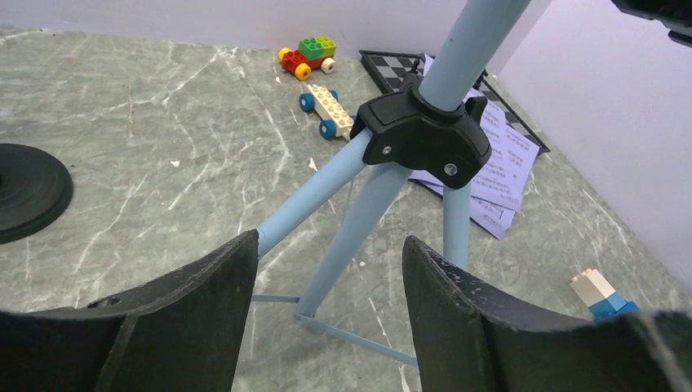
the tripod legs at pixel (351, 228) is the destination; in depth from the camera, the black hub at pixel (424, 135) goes farther
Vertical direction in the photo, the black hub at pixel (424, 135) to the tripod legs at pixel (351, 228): down.
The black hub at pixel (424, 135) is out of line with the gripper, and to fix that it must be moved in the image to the left.
